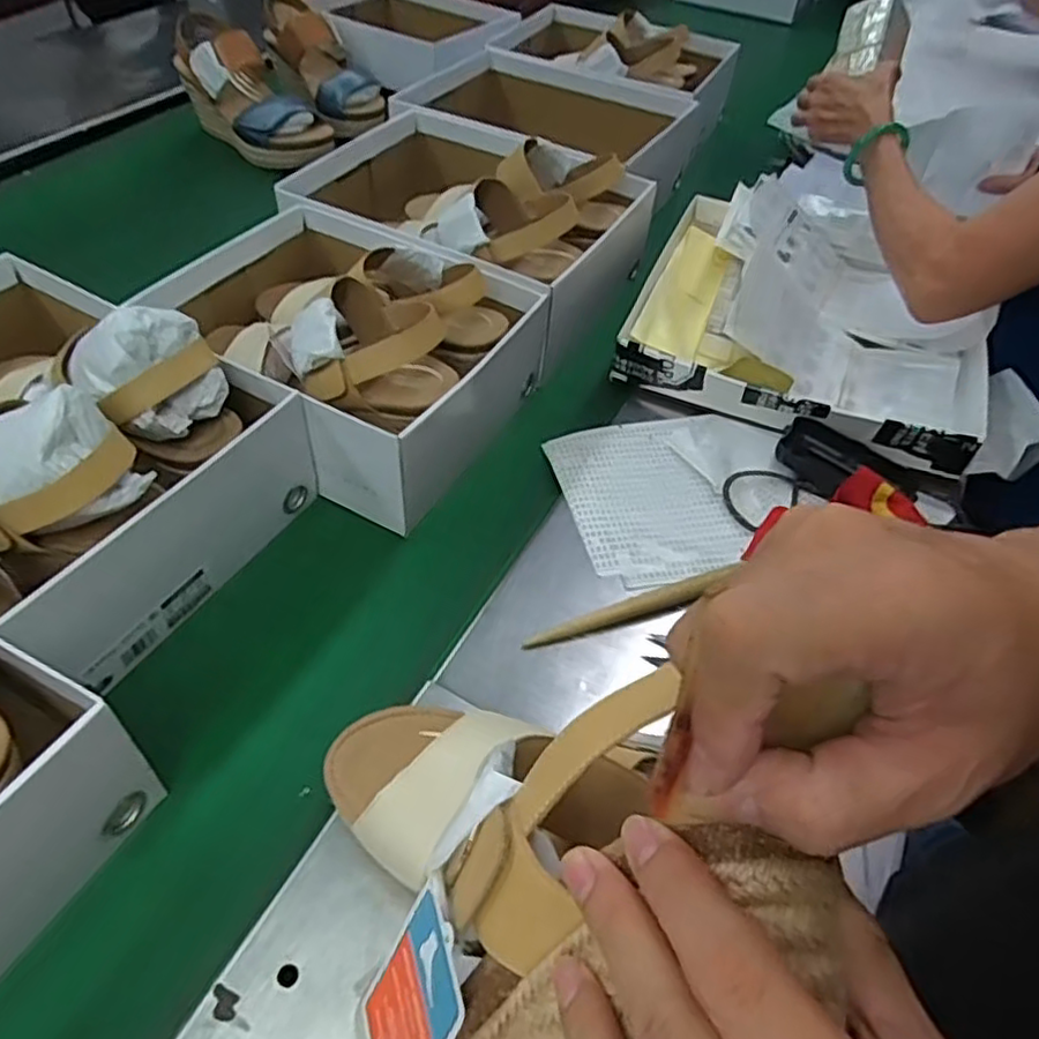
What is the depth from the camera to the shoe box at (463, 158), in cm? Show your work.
Edge pixels: (280, 179), (560, 365)
Real size parallel to the image plane ~ 34.5 cm
Apparent size = sqrt((560 - 280)**2 + (365 - 179)**2) = 336 px
Focal length ~ 750 px
Depth = focal length * real size / apparent size = 750 * 34.5 / 336 = 77.0 cm
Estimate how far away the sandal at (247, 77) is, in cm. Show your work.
Edge pixels: (181, 15), (311, 161)
Real size parallel to the image plane ~ 25.0 cm
Apparent size = sqrt((311 - 181)**2 + (161 - 15)**2) = 195 px
Depth = focal length * real size / apparent size = 750 * 25.0 / 195 = 96.2 cm
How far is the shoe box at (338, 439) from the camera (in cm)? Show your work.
Edge pixels: (168, 275), (414, 529)
Real size parallel to the image plane ~ 29.9 cm
Apparent size = sqrt((414 - 168)**2 + (529 - 275)**2) = 354 px
Depth = focal length * real size / apparent size = 750 * 29.9 / 354 = 63.3 cm
